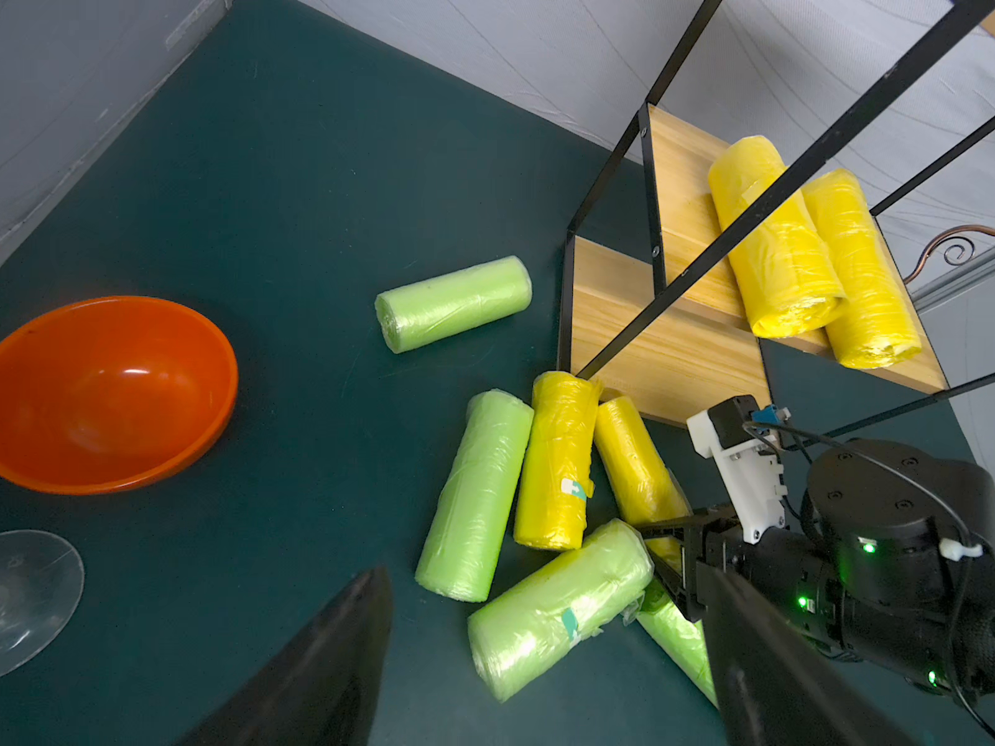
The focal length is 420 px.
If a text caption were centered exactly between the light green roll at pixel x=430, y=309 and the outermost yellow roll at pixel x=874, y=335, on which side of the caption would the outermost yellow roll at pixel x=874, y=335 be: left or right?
right
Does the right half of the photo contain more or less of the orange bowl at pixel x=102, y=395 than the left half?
less
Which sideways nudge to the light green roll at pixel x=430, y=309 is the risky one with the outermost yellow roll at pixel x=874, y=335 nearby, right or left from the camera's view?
right
